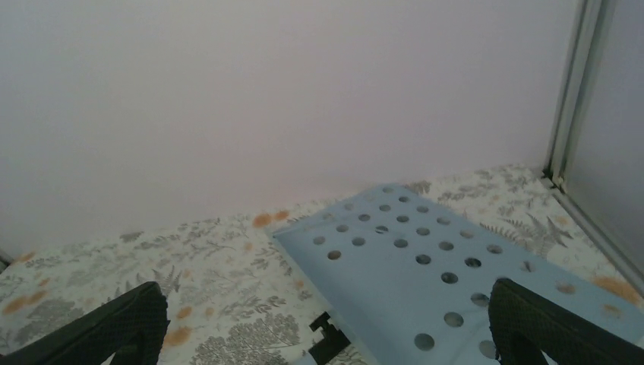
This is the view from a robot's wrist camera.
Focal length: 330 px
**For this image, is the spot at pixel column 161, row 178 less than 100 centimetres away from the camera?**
Yes

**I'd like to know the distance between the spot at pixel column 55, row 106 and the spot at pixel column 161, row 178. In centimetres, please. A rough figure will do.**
20

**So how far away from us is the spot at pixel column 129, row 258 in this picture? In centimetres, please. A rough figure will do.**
65

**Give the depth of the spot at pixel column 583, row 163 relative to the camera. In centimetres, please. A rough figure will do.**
51

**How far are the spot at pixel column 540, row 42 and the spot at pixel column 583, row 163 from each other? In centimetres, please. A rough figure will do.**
20

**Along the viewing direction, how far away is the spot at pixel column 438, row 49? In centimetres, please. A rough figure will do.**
47

